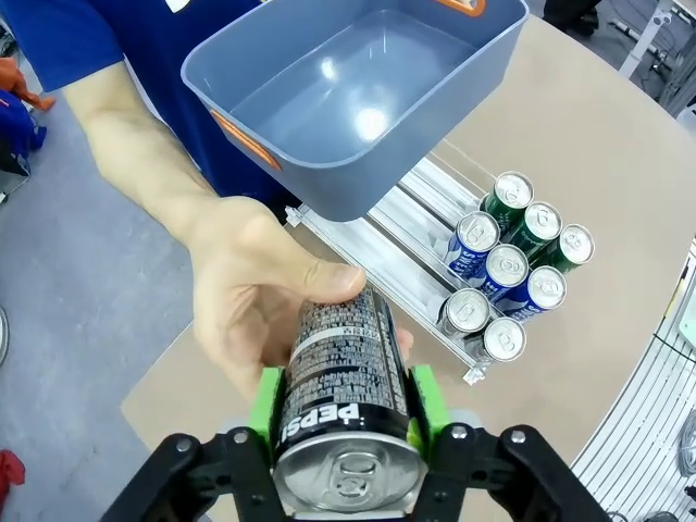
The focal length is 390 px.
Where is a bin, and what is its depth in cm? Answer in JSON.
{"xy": [334, 92], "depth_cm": 36.6}
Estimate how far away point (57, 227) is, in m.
1.689
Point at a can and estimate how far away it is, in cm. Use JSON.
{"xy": [346, 459], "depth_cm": 9.9}
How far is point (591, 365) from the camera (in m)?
0.520
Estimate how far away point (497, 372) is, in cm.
53.3
